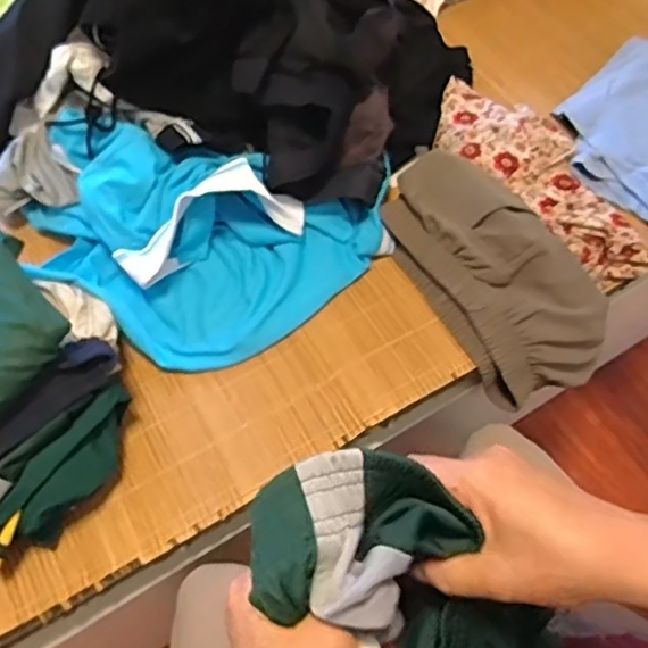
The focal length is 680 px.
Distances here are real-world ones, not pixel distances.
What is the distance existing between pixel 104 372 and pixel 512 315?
442 millimetres

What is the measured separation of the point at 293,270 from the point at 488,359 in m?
0.249

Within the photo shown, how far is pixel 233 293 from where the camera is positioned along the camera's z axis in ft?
2.656

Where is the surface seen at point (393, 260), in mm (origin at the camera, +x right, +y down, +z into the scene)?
(85, -78, 821)

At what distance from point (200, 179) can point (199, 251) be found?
0.089m

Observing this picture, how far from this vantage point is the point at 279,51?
2.440 feet

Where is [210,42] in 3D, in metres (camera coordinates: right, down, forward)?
(-0.129, -0.321, 0.747)

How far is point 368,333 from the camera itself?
0.794 m

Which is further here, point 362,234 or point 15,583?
point 362,234

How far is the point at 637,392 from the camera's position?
3.909ft

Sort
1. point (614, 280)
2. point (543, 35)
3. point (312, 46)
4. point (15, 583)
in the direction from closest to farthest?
point (15, 583), point (312, 46), point (614, 280), point (543, 35)

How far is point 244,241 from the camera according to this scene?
82.3 cm

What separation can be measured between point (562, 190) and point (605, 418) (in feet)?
1.635

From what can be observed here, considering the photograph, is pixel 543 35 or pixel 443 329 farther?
pixel 543 35

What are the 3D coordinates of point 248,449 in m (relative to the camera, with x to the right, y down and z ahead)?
(-0.080, 0.131, 0.738)

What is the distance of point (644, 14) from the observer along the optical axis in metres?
1.046

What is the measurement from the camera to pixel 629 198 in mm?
866

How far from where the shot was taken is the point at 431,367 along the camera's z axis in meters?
0.771

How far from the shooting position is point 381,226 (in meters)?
0.813

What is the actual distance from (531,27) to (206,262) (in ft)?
2.096

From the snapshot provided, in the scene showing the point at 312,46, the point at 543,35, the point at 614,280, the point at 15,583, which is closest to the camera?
the point at 15,583

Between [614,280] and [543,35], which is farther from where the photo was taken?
[543,35]

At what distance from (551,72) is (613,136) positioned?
0.181m
